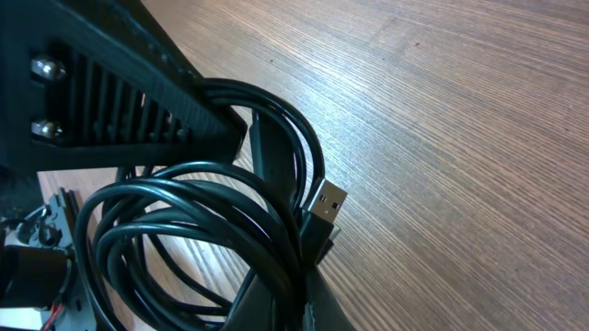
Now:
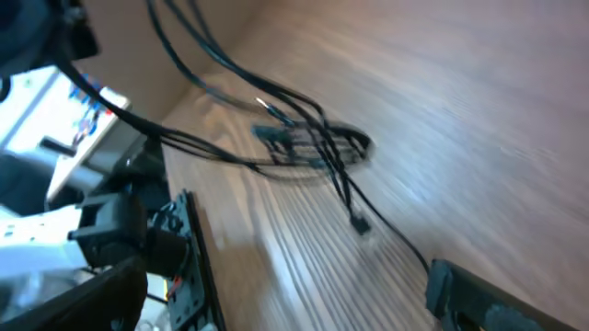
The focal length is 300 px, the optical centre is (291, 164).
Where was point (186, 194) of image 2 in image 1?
[65, 194]
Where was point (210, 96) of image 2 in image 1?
hidden
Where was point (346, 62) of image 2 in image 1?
[259, 37]
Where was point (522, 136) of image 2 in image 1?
[439, 125]
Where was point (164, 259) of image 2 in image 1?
[31, 290]
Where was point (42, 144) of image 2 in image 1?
out of view
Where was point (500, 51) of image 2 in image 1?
[415, 35]
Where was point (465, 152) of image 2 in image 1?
[387, 141]
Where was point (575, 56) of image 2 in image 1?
[480, 47]
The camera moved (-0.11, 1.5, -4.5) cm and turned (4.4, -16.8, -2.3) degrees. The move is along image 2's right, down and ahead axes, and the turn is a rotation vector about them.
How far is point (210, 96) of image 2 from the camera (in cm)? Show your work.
Match in image 1: hidden, so can't triangulate
Estimated depth ≈ 73.1 cm
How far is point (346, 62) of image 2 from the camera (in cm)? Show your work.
Match in image 1: (259, 37)
Lens distortion: small
Without the rotation = (259, 37) rotated by (-4.4, 16.8, 2.3) degrees = (352, 63)
Shift in x = 352 - 346 = 6 px, too small to triangulate
Estimated depth ≈ 45.6 cm
